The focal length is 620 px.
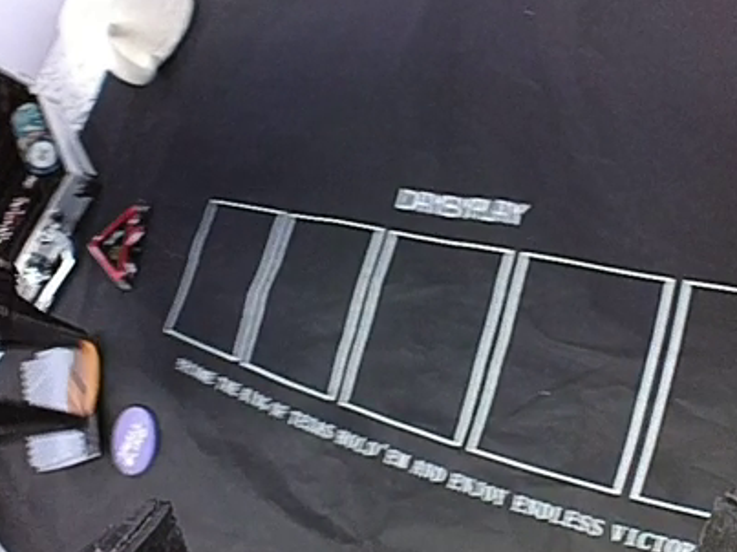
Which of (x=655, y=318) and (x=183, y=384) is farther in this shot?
(x=183, y=384)

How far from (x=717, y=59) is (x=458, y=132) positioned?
0.466 ft

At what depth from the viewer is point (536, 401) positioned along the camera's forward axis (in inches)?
10.42

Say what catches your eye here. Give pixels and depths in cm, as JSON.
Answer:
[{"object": "cream mug", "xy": [141, 22], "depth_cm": 48.3}]

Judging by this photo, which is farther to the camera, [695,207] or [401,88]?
[401,88]

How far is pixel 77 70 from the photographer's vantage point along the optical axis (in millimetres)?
636

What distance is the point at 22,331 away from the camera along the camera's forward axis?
312 millimetres

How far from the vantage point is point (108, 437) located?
421 mm

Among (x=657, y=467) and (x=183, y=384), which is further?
(x=183, y=384)

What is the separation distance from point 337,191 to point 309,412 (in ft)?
0.417

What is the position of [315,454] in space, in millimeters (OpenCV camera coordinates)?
(-29, 94, 320)

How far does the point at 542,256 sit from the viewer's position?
28.1 cm

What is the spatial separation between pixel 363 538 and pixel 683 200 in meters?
0.221

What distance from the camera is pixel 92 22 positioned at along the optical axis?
0.461 metres

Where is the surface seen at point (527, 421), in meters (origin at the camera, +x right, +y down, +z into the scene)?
(0.069, 0.065, 0.264)

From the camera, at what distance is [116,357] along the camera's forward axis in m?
0.439

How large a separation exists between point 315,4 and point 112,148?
233mm

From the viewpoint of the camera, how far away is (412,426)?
29.5 centimetres
